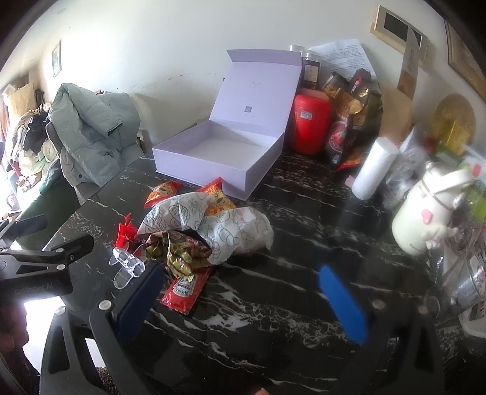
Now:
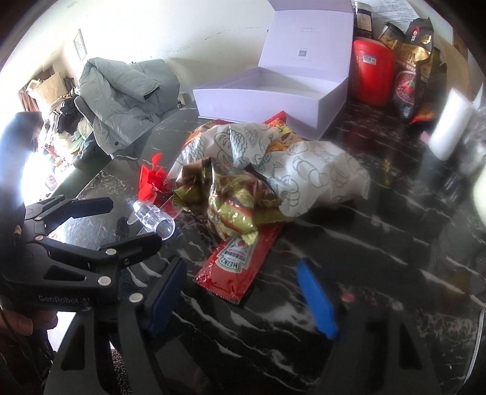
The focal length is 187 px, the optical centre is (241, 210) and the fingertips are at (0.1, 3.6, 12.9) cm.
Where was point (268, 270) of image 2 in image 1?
[205, 295]
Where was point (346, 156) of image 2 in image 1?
[256, 221]
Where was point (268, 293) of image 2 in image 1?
[205, 309]
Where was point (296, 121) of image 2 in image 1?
[230, 185]
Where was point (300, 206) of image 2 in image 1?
[221, 257]
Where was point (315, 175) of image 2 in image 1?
[230, 238]
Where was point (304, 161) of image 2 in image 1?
[224, 229]
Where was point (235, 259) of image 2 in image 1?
[184, 289]
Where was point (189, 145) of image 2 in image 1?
[152, 211]
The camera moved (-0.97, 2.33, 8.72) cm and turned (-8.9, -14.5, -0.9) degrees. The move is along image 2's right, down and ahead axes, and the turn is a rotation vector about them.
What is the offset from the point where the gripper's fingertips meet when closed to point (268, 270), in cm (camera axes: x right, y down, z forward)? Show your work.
In image 1: (205, 295)
Lens distortion: too large to triangulate
Estimated depth ≈ 12.8 cm
Right of the camera ≈ 1.9 cm
Down from the camera ≈ 4.3 cm
From the fingertips = (right, down, depth) − fingertips = (1.9, 4.3, 12.8) − (0.1, 3.6, 12.9) = (1.8, 0.7, -0.1) cm
Between the fingers? yes
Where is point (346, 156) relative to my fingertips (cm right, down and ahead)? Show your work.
In image 1: (256, 221)
Lens distortion: too large to triangulate
Estimated depth ≈ 12.7 cm
Right of the camera ≈ 8.3 cm
Down from the camera ≈ -4.3 cm
From the fingertips = (right, down, depth) − fingertips = (8.3, -4.3, 12.7) − (0.1, 3.6, 12.9) = (8.2, -7.9, -0.2) cm
Between the fingers? no
